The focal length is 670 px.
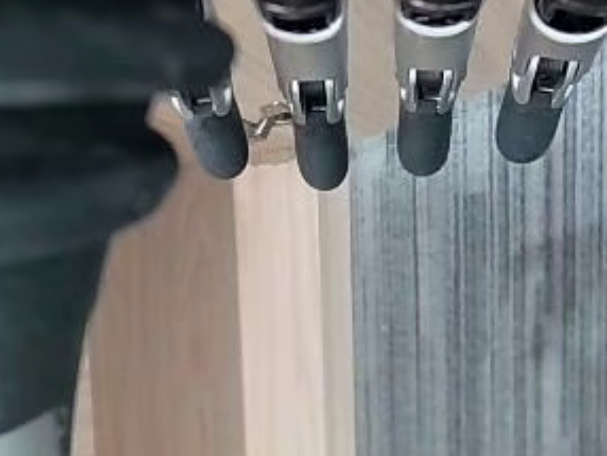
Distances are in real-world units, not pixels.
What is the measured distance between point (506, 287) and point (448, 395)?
0.414 feet

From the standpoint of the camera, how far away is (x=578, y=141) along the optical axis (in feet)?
2.056

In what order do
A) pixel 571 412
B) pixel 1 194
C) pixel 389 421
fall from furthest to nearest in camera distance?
pixel 389 421 → pixel 571 412 → pixel 1 194

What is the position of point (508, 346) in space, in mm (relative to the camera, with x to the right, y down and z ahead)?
(200, 117, 647)

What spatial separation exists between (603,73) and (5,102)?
0.652 metres

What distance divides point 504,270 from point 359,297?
0.161m

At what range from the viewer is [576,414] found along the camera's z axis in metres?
0.610

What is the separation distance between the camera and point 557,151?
63.7 centimetres

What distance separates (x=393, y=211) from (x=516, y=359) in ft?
0.655

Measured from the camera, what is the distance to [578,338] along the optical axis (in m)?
0.614

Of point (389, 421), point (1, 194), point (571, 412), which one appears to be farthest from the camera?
point (389, 421)

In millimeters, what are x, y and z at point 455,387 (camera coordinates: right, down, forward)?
(156, 164, 673)

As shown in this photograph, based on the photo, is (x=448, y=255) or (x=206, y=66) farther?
(x=448, y=255)

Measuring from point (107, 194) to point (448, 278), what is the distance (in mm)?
652

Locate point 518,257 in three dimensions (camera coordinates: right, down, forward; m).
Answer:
(0.207, 0.030, 0.648)

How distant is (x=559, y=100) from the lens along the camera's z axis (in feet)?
0.516

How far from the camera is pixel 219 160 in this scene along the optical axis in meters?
0.161

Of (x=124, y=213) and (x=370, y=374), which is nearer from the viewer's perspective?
(x=124, y=213)

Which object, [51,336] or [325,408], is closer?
[51,336]

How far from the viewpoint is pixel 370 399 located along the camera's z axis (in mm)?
723

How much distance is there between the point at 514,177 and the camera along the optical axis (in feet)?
2.151

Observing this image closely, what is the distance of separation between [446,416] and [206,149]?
1.928 feet

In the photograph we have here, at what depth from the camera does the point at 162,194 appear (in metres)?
0.064
